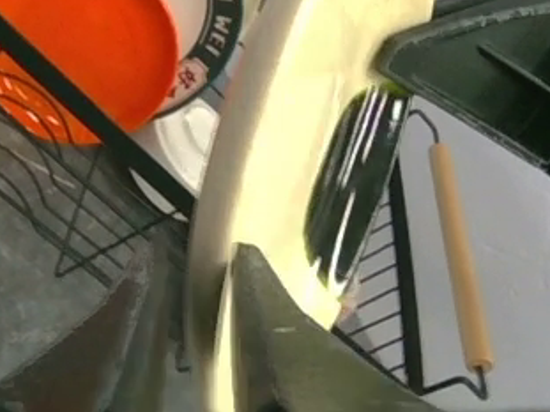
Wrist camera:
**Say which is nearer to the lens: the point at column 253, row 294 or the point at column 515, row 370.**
the point at column 253, row 294

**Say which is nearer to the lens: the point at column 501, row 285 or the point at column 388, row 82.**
the point at column 388, row 82

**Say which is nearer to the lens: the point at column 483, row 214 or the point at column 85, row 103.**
the point at column 85, row 103

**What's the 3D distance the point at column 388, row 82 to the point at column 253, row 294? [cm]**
15.2cm

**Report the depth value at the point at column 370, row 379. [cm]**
8.5cm

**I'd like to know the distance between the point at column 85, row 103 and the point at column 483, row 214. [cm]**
56.5cm

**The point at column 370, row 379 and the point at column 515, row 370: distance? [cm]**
82.5cm

